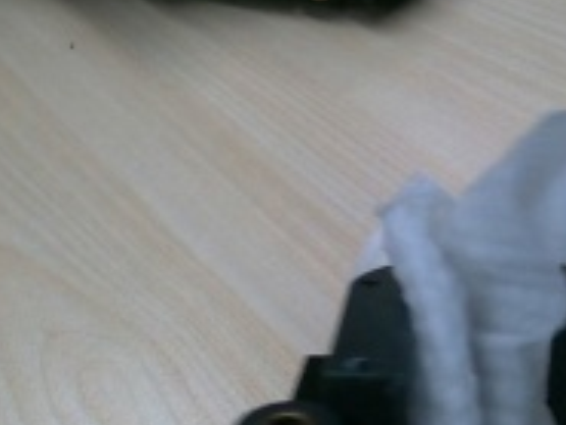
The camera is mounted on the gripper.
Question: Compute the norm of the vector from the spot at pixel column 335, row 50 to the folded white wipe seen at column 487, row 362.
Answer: 5 in

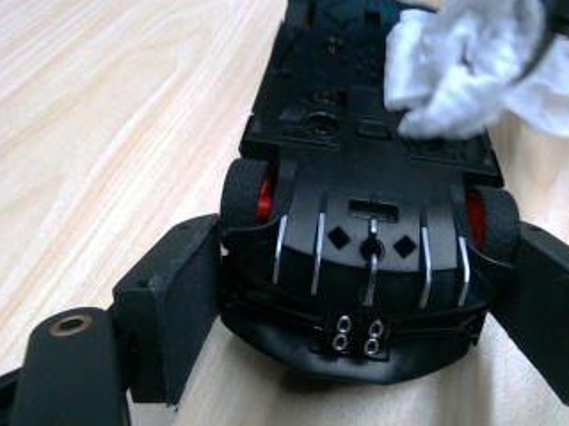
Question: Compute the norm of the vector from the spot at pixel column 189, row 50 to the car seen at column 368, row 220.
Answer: 6 in

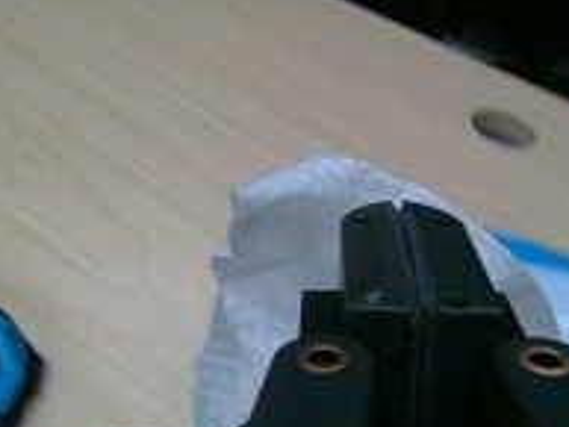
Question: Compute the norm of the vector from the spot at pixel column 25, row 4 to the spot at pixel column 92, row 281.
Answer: 12 in

